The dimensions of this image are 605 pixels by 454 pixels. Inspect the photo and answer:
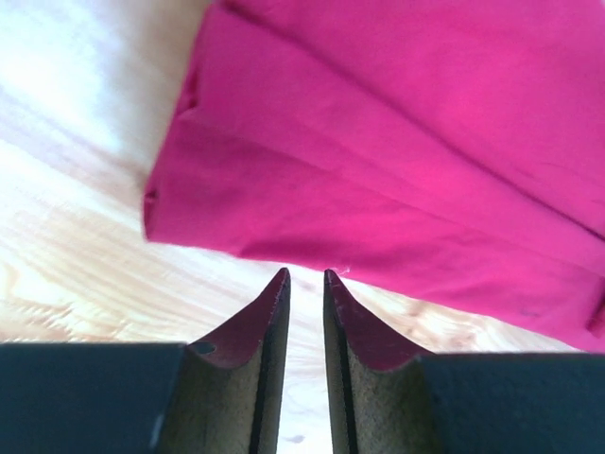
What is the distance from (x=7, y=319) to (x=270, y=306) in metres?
0.145

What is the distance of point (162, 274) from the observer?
0.184m

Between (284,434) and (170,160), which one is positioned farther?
(284,434)

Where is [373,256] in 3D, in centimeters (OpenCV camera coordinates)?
(3.9, 1.6, 22.3)

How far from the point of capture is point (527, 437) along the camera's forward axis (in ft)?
0.095

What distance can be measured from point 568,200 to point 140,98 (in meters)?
0.285

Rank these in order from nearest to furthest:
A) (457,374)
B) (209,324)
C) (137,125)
(457,374)
(137,125)
(209,324)

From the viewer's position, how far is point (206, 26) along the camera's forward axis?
12.9 centimetres

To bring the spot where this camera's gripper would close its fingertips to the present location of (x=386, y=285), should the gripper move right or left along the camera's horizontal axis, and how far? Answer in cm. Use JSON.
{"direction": "right", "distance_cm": 5.1}

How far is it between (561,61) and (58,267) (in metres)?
0.273

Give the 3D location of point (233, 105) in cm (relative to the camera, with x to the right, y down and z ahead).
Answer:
(-2.9, -4.8, 14.3)

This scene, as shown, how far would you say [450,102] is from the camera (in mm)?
187

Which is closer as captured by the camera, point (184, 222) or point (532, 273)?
point (184, 222)

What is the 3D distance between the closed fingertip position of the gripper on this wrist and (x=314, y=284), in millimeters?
76

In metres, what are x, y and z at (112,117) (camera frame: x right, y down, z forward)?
(-0.074, -0.042, 0.138)

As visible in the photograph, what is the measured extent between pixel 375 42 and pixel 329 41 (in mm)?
22

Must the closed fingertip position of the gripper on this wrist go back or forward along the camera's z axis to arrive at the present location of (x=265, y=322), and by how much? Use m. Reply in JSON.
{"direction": "back", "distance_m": 0.057}

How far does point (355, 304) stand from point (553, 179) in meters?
0.214

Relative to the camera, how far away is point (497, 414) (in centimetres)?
3.0

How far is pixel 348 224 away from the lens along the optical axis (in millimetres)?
204

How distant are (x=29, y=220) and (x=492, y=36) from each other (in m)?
0.222

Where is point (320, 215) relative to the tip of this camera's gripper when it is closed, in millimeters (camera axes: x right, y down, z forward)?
(7, -28, 45)

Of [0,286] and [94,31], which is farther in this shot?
[0,286]

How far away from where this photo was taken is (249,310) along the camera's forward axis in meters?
0.101

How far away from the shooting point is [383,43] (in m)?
0.157

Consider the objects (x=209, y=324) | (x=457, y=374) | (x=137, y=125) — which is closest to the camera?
(x=457, y=374)

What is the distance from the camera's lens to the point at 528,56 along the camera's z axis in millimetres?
188
